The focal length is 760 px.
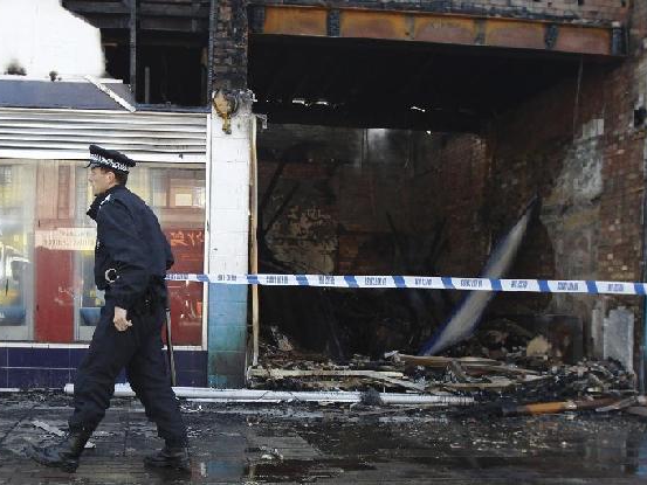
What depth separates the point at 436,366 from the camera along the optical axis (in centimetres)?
876

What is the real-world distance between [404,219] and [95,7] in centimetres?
1009

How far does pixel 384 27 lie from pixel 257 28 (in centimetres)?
137

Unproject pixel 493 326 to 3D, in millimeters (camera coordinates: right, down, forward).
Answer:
(2335, 1160, 10516)

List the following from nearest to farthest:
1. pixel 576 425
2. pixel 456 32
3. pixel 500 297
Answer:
pixel 576 425 < pixel 456 32 < pixel 500 297

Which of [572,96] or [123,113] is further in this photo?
[572,96]

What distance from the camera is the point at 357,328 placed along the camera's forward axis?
11623mm

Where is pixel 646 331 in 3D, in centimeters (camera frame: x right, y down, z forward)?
(350, 96, 829)

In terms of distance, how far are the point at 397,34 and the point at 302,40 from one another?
1038mm

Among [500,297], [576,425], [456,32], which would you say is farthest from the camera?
[500,297]

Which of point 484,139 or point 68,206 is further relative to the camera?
point 484,139

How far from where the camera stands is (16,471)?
191 inches

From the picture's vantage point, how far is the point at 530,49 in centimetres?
851

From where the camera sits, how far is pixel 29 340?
303 inches

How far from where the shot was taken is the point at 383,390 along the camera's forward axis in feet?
26.3

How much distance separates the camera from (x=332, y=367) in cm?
865

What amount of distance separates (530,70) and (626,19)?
5.49 ft

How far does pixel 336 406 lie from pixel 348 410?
8.1 inches

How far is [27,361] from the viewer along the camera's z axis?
7.61 m

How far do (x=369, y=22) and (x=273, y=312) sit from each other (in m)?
4.32

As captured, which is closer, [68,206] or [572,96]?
[68,206]

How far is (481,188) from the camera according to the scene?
1254 cm

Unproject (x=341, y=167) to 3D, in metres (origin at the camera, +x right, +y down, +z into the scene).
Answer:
(0.38, -1.63, 16.65)
